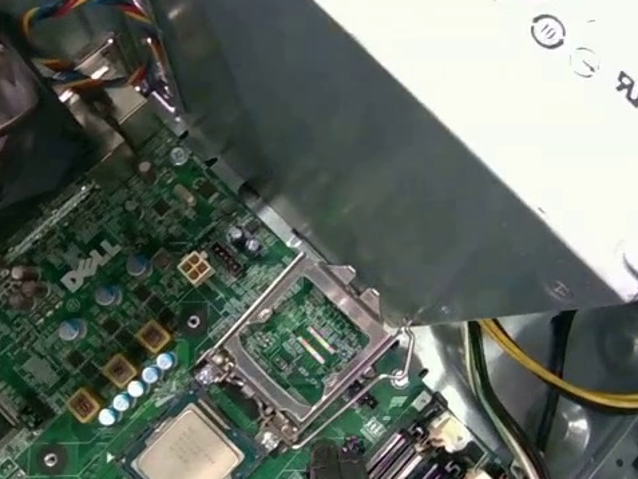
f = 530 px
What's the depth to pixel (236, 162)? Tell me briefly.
22.4 centimeters.
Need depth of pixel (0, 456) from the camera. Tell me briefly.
I'd estimate 19.5 centimeters.
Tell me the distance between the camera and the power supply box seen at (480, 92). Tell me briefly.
I'd say 9.1 centimeters.
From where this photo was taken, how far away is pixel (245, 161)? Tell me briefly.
Looks like 21.1 centimeters.
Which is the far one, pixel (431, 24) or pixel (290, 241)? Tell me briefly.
It's pixel (290, 241).
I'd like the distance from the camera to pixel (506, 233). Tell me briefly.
I'd estimate 10.0 centimeters.
